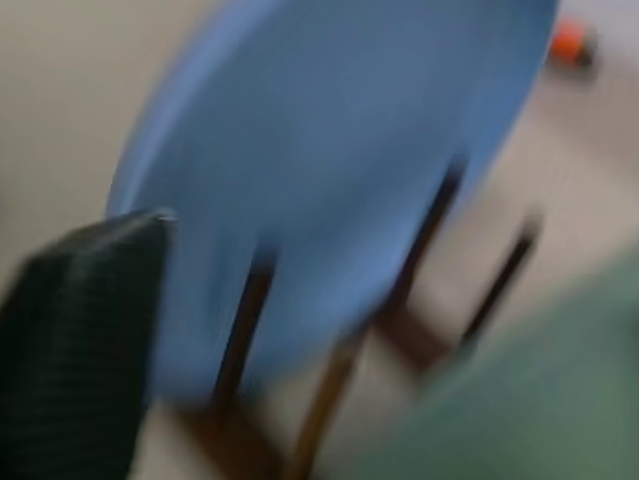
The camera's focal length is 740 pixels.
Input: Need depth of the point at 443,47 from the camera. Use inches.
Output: 9.7 inches.
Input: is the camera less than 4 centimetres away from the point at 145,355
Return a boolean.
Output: False
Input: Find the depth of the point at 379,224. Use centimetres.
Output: 29.2 centimetres.
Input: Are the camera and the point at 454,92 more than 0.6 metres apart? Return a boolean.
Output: False
